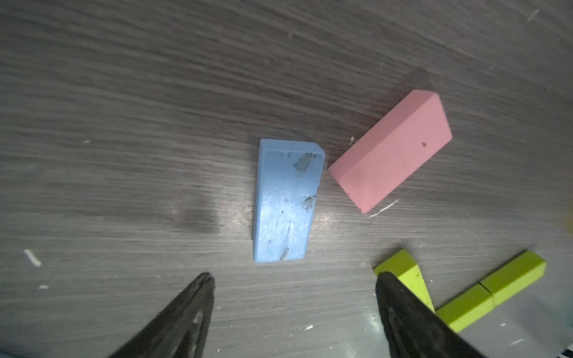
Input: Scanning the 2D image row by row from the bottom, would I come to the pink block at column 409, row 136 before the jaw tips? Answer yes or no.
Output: no
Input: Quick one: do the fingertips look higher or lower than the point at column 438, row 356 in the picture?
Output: higher
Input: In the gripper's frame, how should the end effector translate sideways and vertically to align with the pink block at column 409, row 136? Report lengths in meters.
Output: 0.054 meters right, then 0.060 meters up
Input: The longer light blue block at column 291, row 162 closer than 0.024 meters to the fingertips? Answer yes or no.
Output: no
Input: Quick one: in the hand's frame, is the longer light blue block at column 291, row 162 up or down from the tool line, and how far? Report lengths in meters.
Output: 0.053 meters up
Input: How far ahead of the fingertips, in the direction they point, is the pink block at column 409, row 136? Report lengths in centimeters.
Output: around 2.7 centimeters
